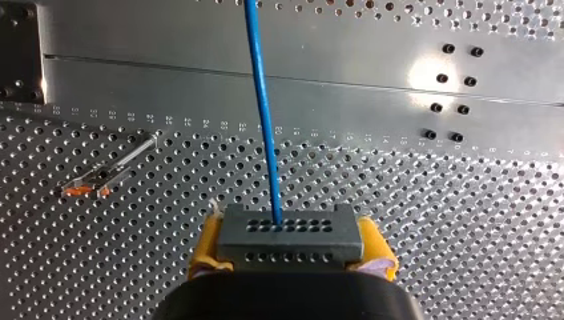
Where along the depth axis is pixel (36, 304), counting from the camera?
=> approximately 50.3 cm
Checking: how far is pixel (41, 107) from my camera right now?
=> approximately 43.0 cm
How much distance separates the camera from pixel (371, 212)?
=> approximately 47.1 cm
Could you tell me how far apart pixel (36, 304) and pixel (41, 107) really are?
=> approximately 25.1 cm
What's the distance to pixel (113, 72) from the camera position?
=> approximately 42.0 cm
